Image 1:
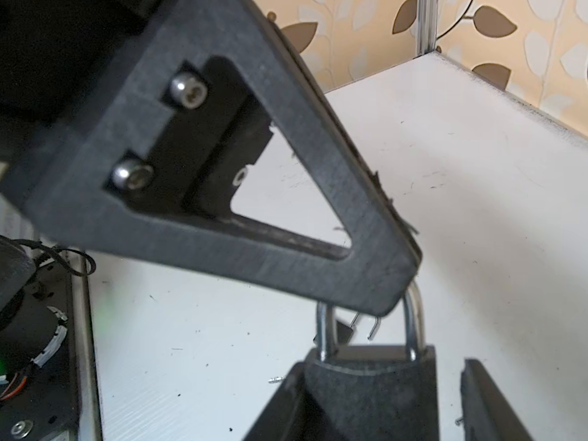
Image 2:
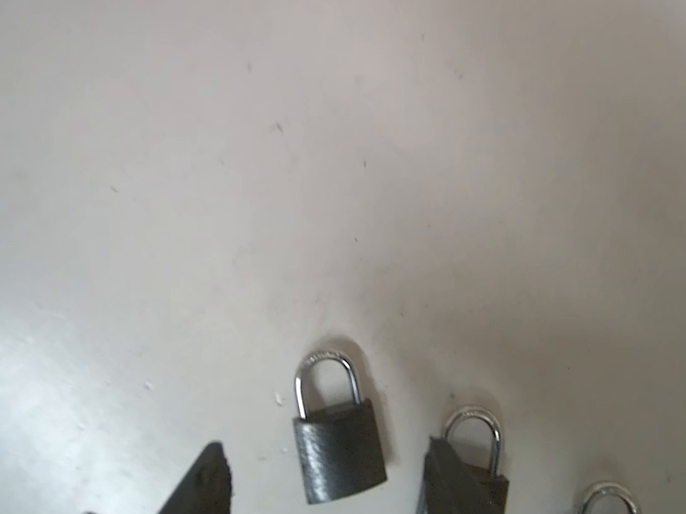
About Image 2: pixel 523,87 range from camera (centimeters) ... 19.6
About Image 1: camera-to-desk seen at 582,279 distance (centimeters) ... 34.9
